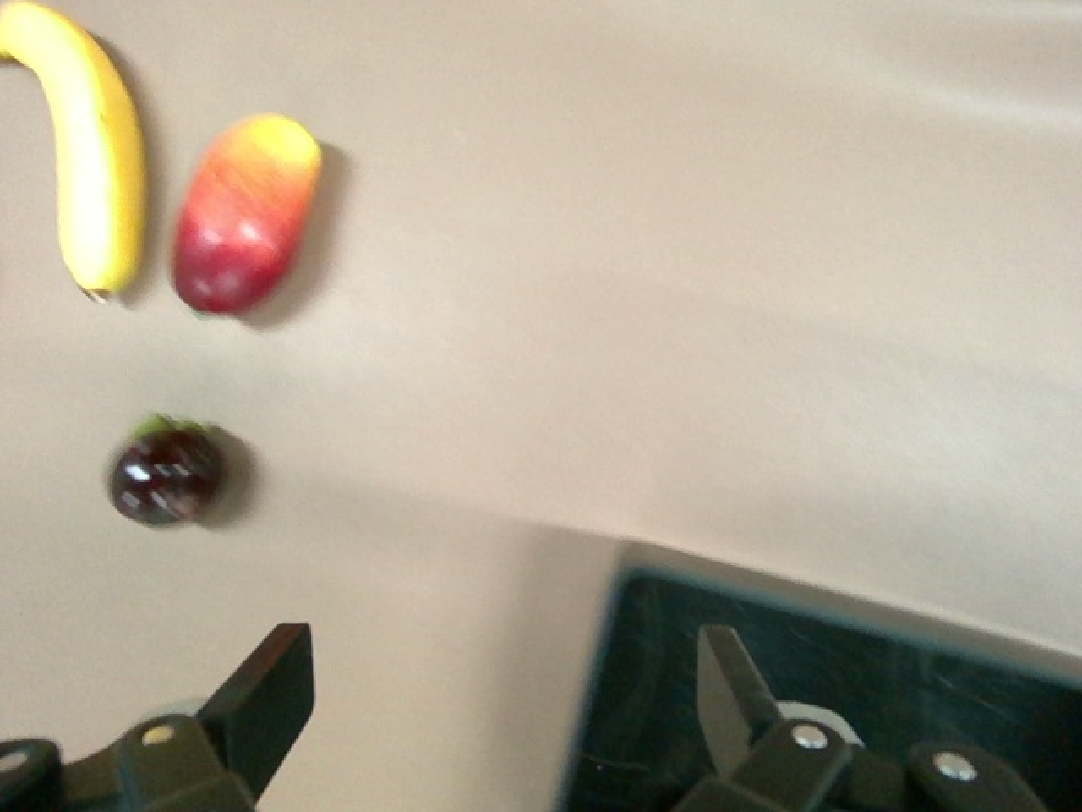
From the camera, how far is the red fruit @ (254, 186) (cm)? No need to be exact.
36 centimeters
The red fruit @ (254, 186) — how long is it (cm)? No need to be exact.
12 centimeters
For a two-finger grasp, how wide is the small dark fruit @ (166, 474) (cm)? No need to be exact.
6 centimeters
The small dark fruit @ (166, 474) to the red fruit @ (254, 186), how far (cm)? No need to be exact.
17 centimeters
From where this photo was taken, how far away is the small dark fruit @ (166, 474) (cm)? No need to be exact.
36 centimeters
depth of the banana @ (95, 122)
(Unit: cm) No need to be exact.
38 centimeters
